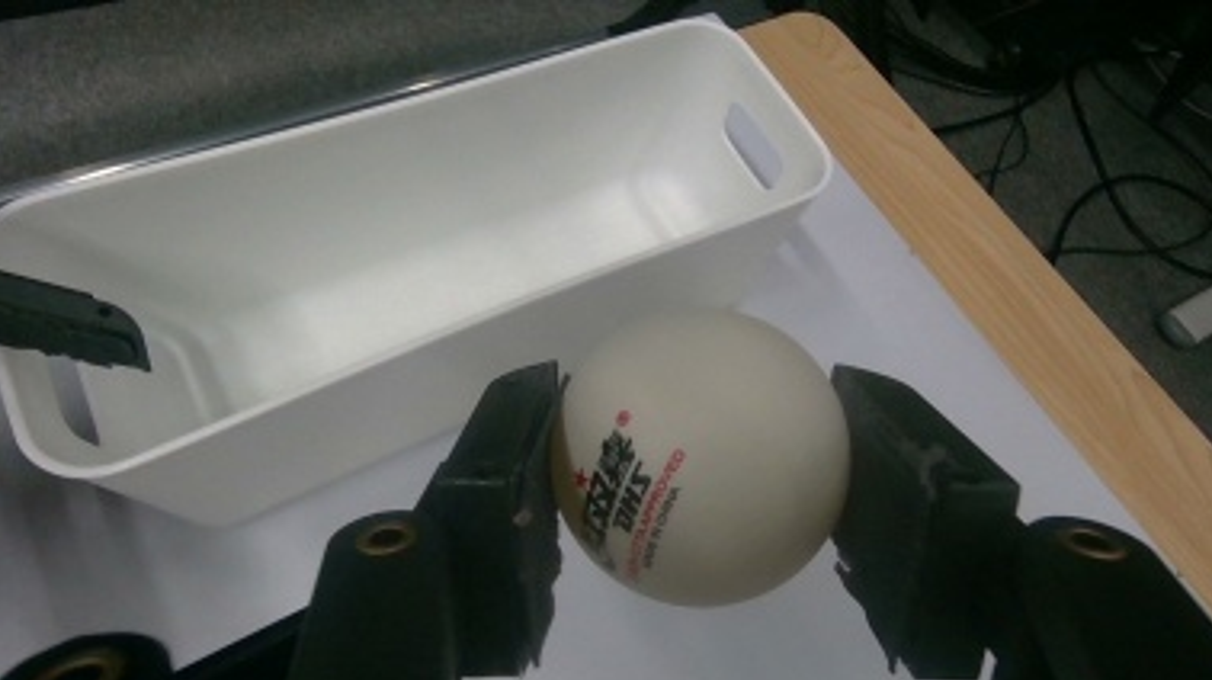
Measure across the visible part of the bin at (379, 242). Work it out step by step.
Physical size ≈ 27.2 cm
Edges: (0, 389), (832, 174)
Size in pixels = √((832 - 0)² + (389 - 174)²) = 859 px
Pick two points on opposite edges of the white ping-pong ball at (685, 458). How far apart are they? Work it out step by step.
Physical size ≈ 3.7 cm
Edges: (553, 458), (848, 458)
Size in pixels = 848 - 553 = 295 px
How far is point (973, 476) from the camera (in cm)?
7.1
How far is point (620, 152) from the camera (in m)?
0.347
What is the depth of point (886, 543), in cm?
8.1
